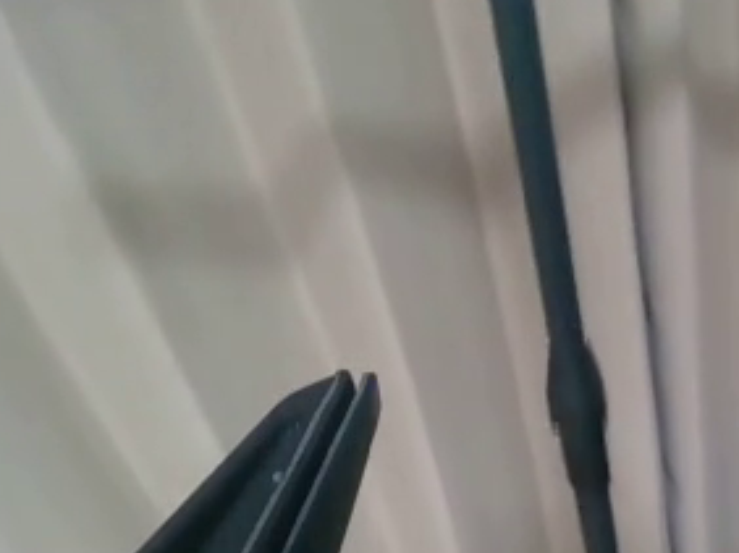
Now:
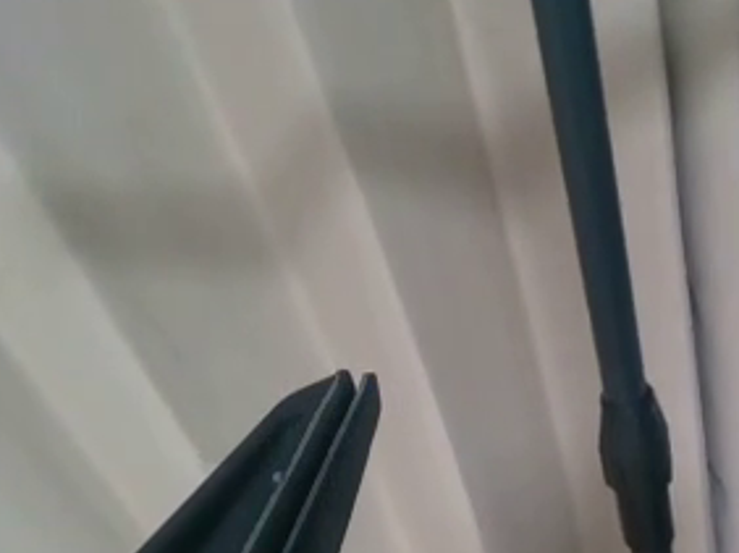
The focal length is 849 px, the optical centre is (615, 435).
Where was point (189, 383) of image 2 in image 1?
[200, 357]
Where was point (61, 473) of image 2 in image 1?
[81, 433]
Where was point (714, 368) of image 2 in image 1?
[667, 368]
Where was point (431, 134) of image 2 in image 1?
[421, 148]
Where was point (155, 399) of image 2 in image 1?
[169, 371]
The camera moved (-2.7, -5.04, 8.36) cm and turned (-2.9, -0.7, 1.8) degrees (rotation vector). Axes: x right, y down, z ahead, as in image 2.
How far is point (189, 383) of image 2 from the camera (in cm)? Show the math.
In image 1: (200, 357)
Lens distortion: small
With the camera's turn undone = (200, 357) rotated by (2.9, 0.7, -1.8) degrees = (208, 327)
Shift in y = 327 - 383 = -56 px
Pixels from centre = 327 - 435 = -108 px
Depth = (focal length · move down - pixels from centre · move ahead) / shift = (849 · (-5.04) - (-108) · 8.36) / (-56) = (-4278.96 - (-902.88)) / (-56) = -3376.08 / (-56) = 60.3 cm
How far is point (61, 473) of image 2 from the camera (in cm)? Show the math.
In image 1: (81, 433)
Lens distortion: small
With the camera's turn undone = (81, 433) rotated by (2.9, 0.7, -1.8) degrees = (94, 407)
Shift in y = 407 - 473 = -66 px
Pixels from centre = 407 - 435 = -28 px
Depth = (focal length · move down - pixels from centre · move ahead) / shift = (849 · (-5.04) - (-28) · 8.36) / (-66) = (-4278.96 - (-234.08)) / (-66) = -4044.88 / (-66) = 61.3 cm
